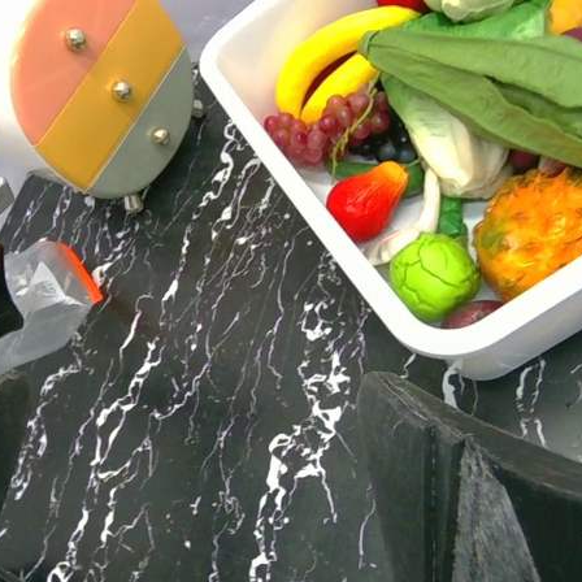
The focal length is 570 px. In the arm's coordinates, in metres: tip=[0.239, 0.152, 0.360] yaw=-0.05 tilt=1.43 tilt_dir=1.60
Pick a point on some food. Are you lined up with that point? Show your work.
Food: pixel (434, 272)
Spot straight below the gripper: (442, 545)
Gap right in the image ≈ 0.045 m
Gap up in the image ≈ 0.183 m
Image right, in the arm's axes = (cos(yaw), sin(yaw)) = (cos(-0.05), sin(-0.05)) = (0.999, -0.050)
Image up, in the arm's axes = (-sin(yaw), cos(yaw)) = (0.050, 0.999)
Move = gap right · image right + gap up · image up = 0.045 · (0.999, -0.050) + 0.183 · (0.050, 0.999) = (0.054, 0.181) m
New position = tip + move = (0.239, 0.152) + (0.054, 0.181) = (0.293, 0.333) m
Length of the move = √(0.054² + 0.181²) = 0.189 m
Lined up (within 0.02 m)? 0.189 ≥ 0.02, so no
